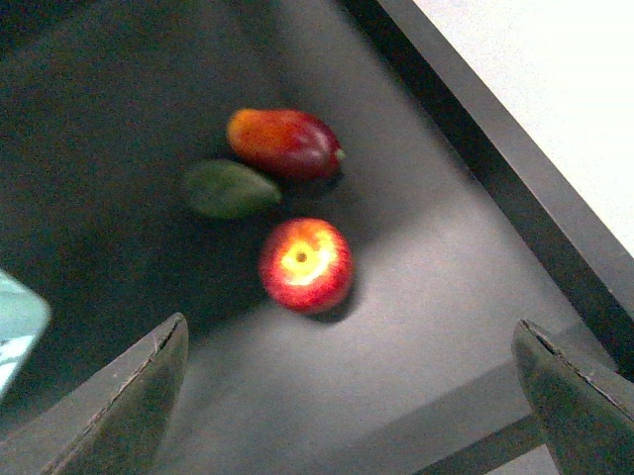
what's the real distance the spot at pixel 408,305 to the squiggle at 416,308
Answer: no squiggle in this image
Looking at this photo, what's the depth of the spot at pixel 159,387?
Answer: 8.3 cm
how far away is the spot at pixel 440,193 from the camera in this shot
Answer: 36.1 cm
At which pixel can you see the apple, and how far away, in centimeters?
Answer: 304,264, 30.9 cm
